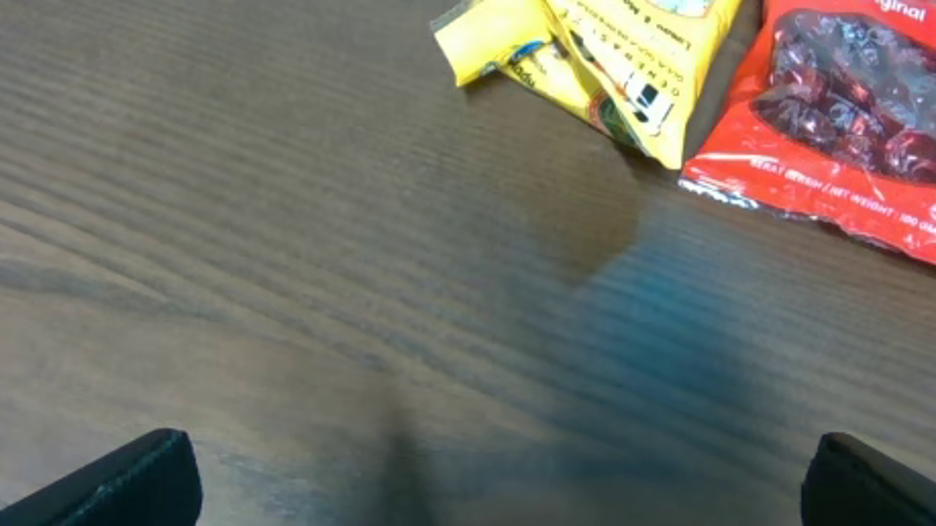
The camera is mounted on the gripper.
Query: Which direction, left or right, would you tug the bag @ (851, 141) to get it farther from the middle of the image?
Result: right
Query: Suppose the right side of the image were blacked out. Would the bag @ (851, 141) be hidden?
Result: yes
